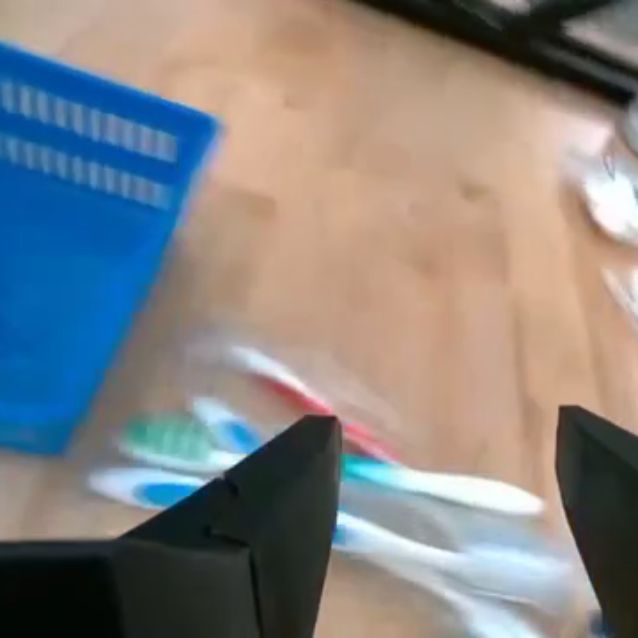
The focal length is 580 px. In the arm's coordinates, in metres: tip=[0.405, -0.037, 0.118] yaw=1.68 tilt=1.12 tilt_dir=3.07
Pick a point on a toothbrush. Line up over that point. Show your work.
Toothbrush: pixel (252, 360)
Where the gripper would land: (303, 606)
Gap right in the image: about -0.033 m
Gap up in the image: about 0.093 m
Image right, in the arm's axes = (cos(yaw), sin(yaw)) = (cos(1.68), sin(1.68)) = (-0.109, 0.994)
Image up, in the arm's axes = (-sin(yaw), cos(yaw)) = (-0.994, -0.109)
Move = gap right * image right + gap up * image up = -0.033 * (-0.109, 0.994) + 0.093 * (-0.994, -0.109) = (-0.089, -0.043) m
Goal = tip + move = (0.405, -0.037) + (-0.089, -0.043) = (0.316, -0.080) m
Distance to move = sqrt((-0.089)^2 + (-0.043)^2) = 0.099 m
Lined up before the move (within 0.02 m)? 0.099 >= 0.02, so no
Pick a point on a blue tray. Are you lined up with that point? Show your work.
Blue tray: pixel (11, 167)
Where the gripper would land: (303, 606)
Gap right in the image: about -0.156 m
Gap up in the image: about 0.167 m
Image right, in the arm's axes = (cos(yaw), sin(yaw)) = (cos(1.68), sin(1.68)) = (-0.109, 0.994)
Image up, in the arm's axes = (-sin(yaw), cos(yaw)) = (-0.994, -0.109)
Move = gap right * image right + gap up * image up = -0.156 * (-0.109, 0.994) + 0.167 * (-0.994, -0.109) = (-0.149, -0.173) m
Goal = tip + move = (0.405, -0.037) + (-0.149, -0.173) = (0.256, -0.210) m
Distance to move = sqrt((-0.149)^2 + (-0.173)^2) = 0.228 m
Lined up (within 0.02 m)? 0.228 >= 0.02, so no
